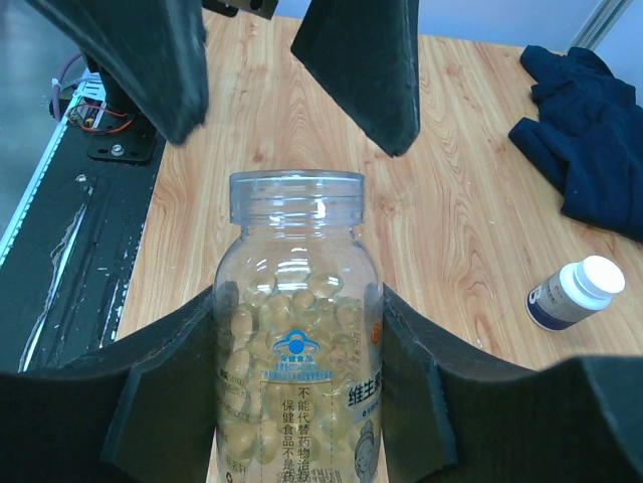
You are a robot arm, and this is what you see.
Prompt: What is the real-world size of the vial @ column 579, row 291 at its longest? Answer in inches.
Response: Probably 3.8 in.

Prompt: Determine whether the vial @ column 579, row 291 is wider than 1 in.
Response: yes

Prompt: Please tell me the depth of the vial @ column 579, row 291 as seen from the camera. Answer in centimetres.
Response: 36.2 cm, roughly.

